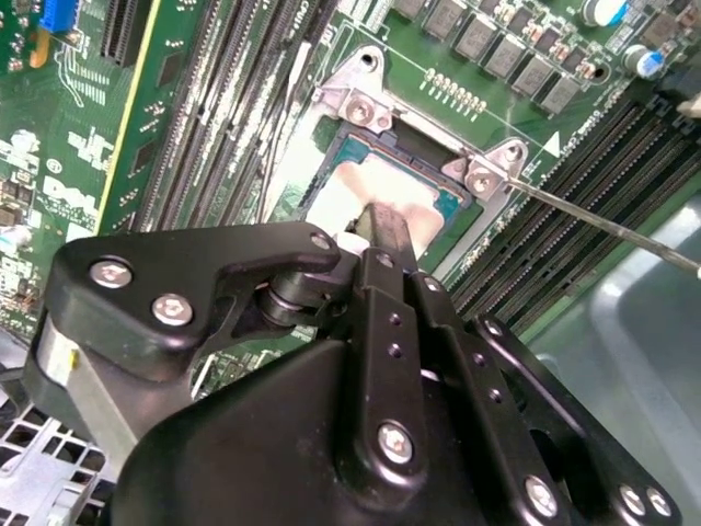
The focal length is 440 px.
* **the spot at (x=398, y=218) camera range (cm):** 14.9
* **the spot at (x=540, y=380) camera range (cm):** 10.5
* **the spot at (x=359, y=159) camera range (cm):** 14.3
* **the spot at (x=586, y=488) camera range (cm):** 8.3
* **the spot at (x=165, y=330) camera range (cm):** 6.6
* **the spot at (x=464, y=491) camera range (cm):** 6.9
